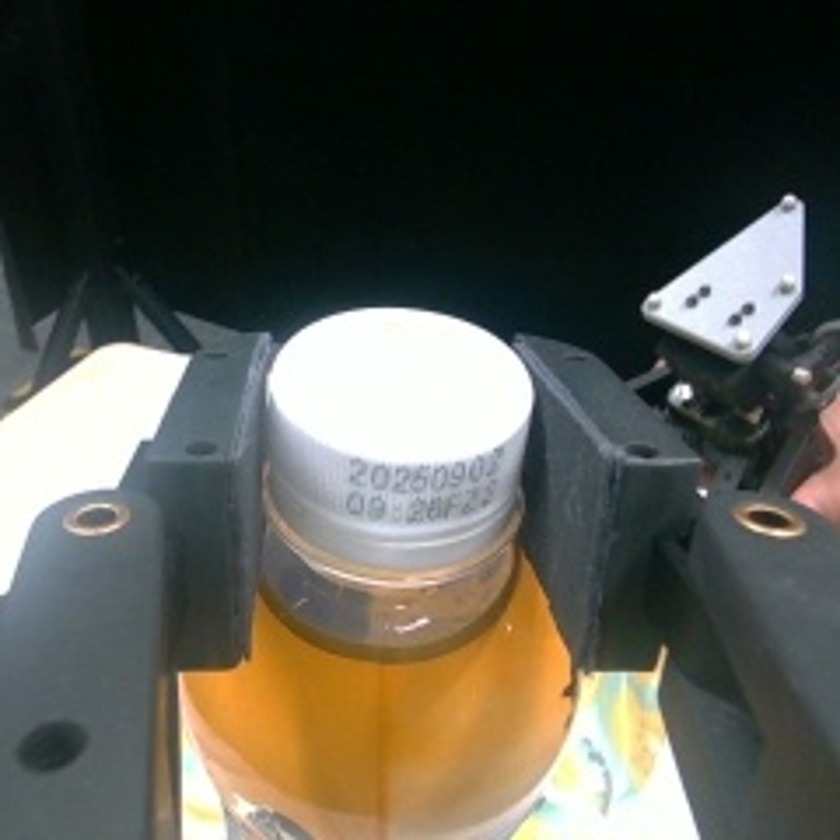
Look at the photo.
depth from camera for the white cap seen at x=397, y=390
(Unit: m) ~0.092 m
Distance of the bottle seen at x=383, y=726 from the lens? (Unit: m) ~0.093 m
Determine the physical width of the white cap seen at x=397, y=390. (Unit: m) ~0.030 m
